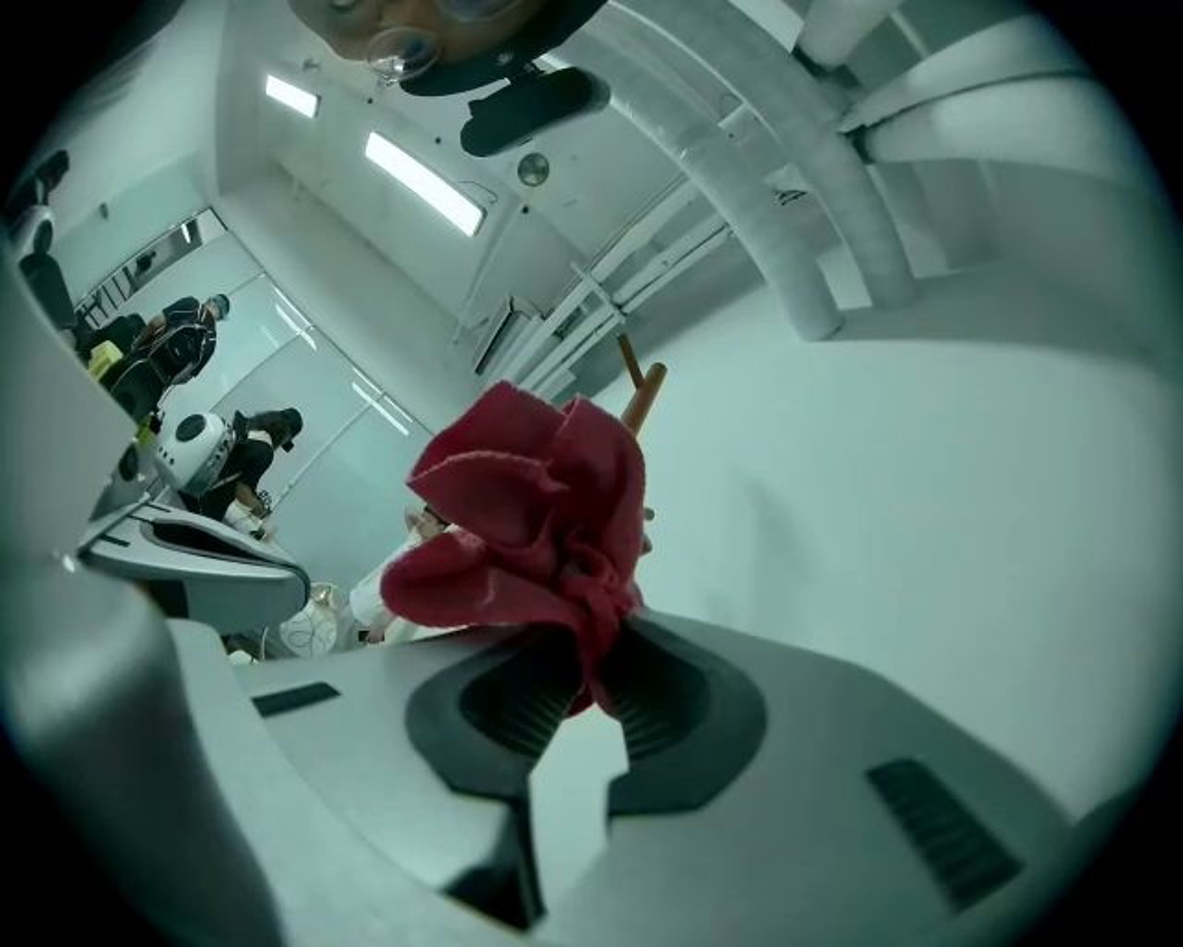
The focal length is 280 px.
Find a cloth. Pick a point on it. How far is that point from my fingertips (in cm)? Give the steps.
Where the fingertips would meet: at (575, 602), depth ≈ 10.7 cm
Cloth: at (538, 509), depth ≈ 9.6 cm
Ahead = object depth - fingertip depth = 9.6 - 10.7 = -1.1 cm
Right of the fingertips ≈ -1.2 cm
Down from the fingertips ≈ -3.9 cm
Distance = sqrt(ahead^2 + right^2 + down^2) = sqrt((-1.1)^2 + (-1.2)^2 + (-3.9)^2) = 4.2 cm
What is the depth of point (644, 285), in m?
1.19
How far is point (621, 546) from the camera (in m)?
0.10
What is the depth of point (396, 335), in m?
2.10
